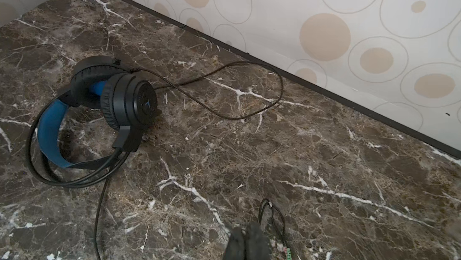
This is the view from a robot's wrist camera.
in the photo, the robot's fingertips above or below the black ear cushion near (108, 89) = below
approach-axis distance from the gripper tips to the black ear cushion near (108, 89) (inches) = 10.4
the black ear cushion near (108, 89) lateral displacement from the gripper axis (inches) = 8.6 to the left
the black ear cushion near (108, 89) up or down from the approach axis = down
